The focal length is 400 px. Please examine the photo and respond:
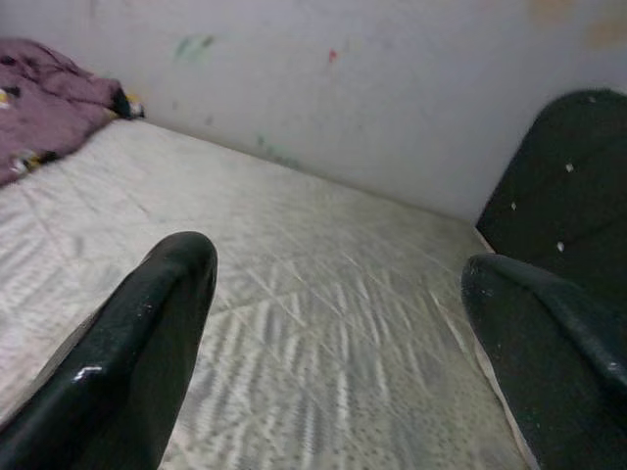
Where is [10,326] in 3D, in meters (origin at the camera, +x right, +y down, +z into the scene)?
(-0.406, 0.124, 0.527)

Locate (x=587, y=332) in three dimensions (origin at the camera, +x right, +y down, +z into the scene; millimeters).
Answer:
(44, 16, 65)

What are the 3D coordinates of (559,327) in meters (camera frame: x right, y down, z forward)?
(0.042, 0.016, 0.069)

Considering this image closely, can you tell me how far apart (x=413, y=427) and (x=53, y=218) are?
732 mm

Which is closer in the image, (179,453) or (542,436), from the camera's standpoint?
(542,436)

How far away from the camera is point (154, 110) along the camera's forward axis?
1.337 metres

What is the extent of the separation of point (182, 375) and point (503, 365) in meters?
0.069

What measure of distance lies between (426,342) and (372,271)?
22.7 centimetres

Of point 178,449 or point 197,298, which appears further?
point 178,449

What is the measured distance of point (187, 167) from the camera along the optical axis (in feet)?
3.687

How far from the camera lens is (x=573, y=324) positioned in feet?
0.220

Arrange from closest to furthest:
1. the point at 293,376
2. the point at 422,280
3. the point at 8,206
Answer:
the point at 293,376 < the point at 8,206 < the point at 422,280

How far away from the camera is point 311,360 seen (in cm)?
64.7

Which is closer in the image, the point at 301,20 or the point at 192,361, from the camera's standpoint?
the point at 192,361

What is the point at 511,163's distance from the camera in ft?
4.468

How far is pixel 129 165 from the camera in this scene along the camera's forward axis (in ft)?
3.363

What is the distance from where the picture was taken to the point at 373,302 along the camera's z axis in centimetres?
85.1

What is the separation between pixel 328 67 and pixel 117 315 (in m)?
1.324

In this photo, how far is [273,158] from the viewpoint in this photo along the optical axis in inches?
55.25

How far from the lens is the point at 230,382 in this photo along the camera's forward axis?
561 mm

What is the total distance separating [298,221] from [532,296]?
0.990 m

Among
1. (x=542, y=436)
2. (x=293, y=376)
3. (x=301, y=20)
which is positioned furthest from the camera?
(x=301, y=20)

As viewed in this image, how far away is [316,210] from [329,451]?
2.410 ft
